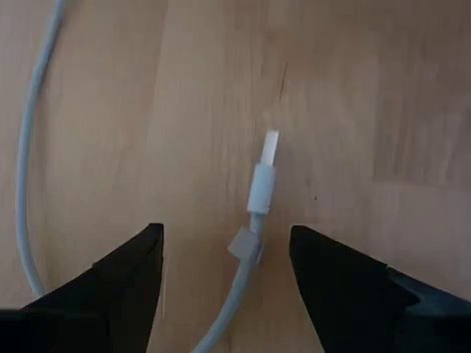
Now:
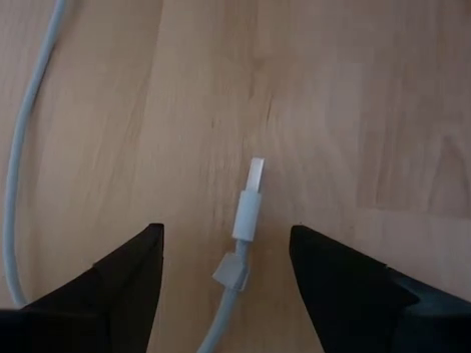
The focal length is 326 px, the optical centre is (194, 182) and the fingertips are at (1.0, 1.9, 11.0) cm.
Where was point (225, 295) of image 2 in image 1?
[240, 268]
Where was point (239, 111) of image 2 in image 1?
[252, 86]
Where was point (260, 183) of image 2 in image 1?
[274, 155]
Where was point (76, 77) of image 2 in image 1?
[83, 61]
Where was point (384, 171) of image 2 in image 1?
[401, 144]
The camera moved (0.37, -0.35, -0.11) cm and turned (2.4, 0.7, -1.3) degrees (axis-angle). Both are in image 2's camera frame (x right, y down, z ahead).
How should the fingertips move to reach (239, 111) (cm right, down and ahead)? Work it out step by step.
In image 1: (252, 86)
Lens distortion: small
Corrected for the turn = (252, 86) rotated by (-2.4, -0.7, 1.3) degrees = (249, 102)
Shift in x = 249 - 239 = 10 px
Pixels from centre = 249 - 194 = 55 px
Depth = (focal length * move right - pixels from centre * move ahead) / shift = (326 * 0.37 - 55 * (-0.11)) / 10 = (120.62 - (-6.05)) / 10 = 126.67 / 10 = 12.7 cm
Right of the camera = (x - centre x) * depth / focal length = (239 - 194) * 12.7 / 326 = 1.8 cm
Down from the camera = (y - centre y) * depth / focal length = (111 - 182) * 12.7 / 326 = -2.8 cm
Offset = (right, down, depth) - fingertips = (1.8, -2.8, 12.7) - (1.0, 1.9, 11.0) = (0.8, -4.7, 1.7) cm
Would the fingertips close on that exact spot? no
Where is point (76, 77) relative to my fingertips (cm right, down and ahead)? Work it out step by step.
In image 1: (83, 61)
Lens distortion: small
Corrected for the turn = (83, 61) rotated by (-2.4, -0.7, 1.3) degrees = (83, 73)
Shift in x = 83 - 76 = 7 px, too small to triangulate
Depth by eye: about 14.8 cm
Right of the camera = (x - centre x) * depth / focal length = (76 - 194) * 14.8 / 326 = -5.4 cm
Down from the camera = (y - centre y) * depth / focal length = (77 - 182) * 14.8 / 326 = -4.8 cm
Offset = (right, down, depth) - fingertips = (-5.4, -4.8, 14.8) - (1.0, 1.9, 11.0) = (-6.4, -6.7, 3.8) cm
Would the fingertips close on that exact spot? no
